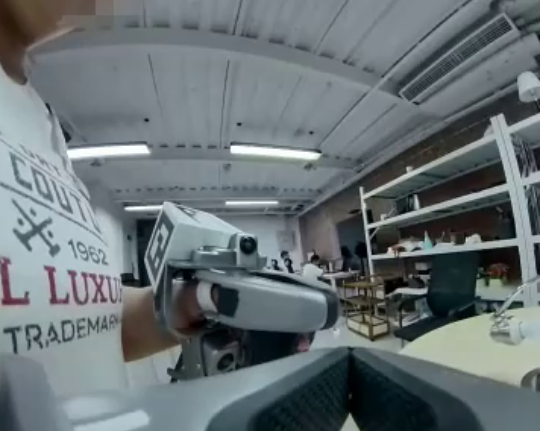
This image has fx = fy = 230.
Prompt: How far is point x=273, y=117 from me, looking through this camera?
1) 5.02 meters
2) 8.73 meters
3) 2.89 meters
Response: 3) 2.89 meters

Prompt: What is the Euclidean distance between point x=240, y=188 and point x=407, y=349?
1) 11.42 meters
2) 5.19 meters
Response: 2) 5.19 meters

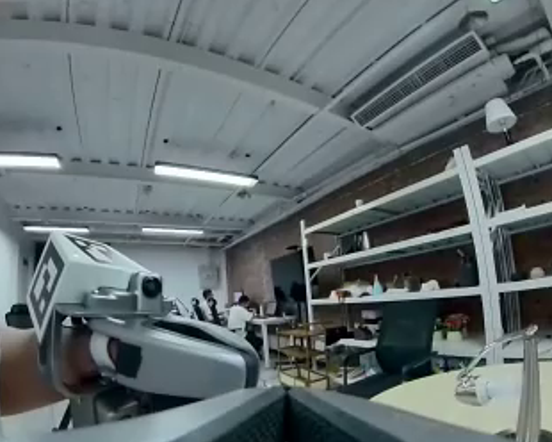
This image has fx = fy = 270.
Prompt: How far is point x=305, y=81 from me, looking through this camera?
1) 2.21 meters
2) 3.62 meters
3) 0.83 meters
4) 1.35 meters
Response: 1) 2.21 meters

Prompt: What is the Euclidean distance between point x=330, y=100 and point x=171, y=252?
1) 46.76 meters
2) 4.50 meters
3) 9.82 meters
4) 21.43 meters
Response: 2) 4.50 meters

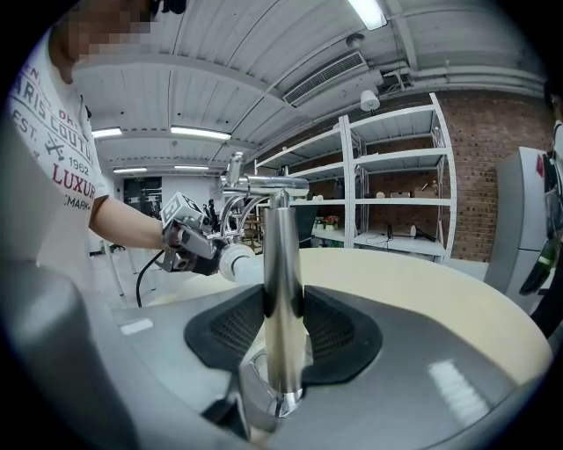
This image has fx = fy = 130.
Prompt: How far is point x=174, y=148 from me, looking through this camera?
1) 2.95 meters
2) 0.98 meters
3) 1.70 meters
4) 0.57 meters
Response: 1) 2.95 meters

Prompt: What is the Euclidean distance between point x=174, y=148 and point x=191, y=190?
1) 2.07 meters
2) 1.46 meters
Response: 1) 2.07 meters

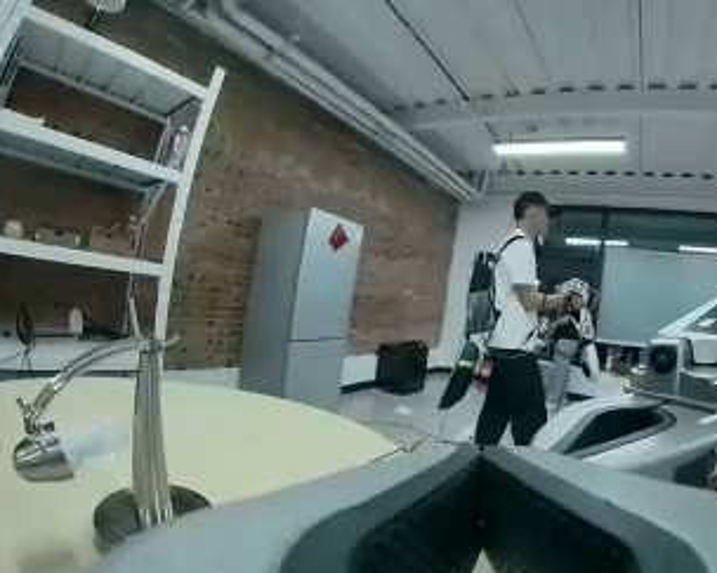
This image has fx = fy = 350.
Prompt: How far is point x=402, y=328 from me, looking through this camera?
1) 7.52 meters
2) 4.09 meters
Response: 2) 4.09 meters

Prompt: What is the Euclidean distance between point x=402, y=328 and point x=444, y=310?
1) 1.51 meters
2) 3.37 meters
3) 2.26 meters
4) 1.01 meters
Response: 4) 1.01 meters

